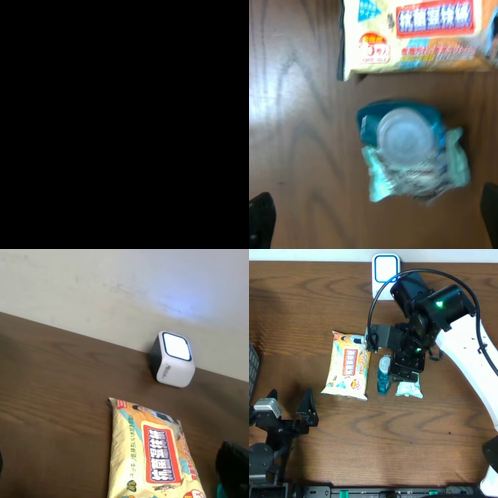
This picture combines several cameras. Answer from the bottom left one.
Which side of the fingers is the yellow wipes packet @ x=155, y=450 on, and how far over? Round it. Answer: Should be 6 cm to the right.
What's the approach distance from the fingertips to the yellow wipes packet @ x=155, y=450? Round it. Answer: Roughly 14 cm ahead of the tips.
